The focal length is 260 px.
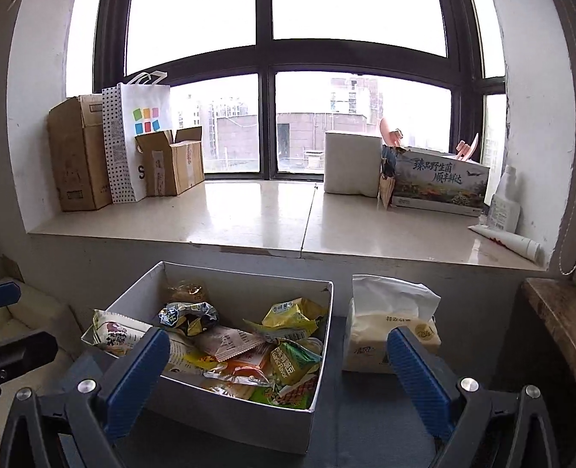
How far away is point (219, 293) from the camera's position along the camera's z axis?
0.405m

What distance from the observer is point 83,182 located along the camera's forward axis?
0.656 meters

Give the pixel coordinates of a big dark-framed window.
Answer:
(272,66)

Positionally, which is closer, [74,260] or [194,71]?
[74,260]

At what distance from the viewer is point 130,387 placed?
66 mm

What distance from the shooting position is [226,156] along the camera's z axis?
983 mm

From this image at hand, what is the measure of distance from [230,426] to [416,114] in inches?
40.47

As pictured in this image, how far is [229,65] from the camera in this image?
2.645ft

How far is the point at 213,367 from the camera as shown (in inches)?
10.98

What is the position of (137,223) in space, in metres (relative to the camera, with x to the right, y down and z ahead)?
(-0.363, -0.031, 0.562)

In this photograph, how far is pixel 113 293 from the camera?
55.3 cm

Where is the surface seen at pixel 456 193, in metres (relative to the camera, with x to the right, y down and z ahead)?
(0.477, -0.124, 0.627)

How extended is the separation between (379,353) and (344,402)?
0.084 m

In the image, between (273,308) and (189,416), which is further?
(273,308)

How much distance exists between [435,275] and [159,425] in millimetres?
493

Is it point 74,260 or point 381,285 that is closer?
point 381,285

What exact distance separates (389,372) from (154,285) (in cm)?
40.2

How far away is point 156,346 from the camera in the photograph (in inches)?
3.56
